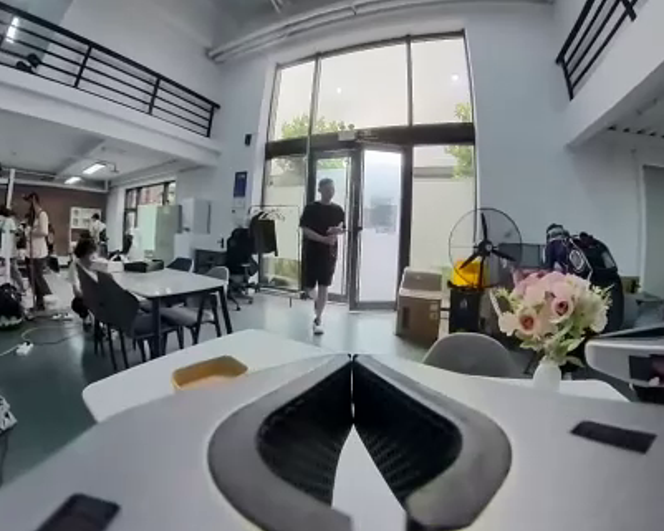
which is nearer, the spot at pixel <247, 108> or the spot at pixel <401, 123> spot at pixel <401, 123>
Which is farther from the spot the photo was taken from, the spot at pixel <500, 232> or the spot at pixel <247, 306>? spot at pixel <247, 306>
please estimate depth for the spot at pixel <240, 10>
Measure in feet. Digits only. 11.4
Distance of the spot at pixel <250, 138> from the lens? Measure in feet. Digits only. 13.4
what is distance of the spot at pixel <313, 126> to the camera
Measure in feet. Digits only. 12.8
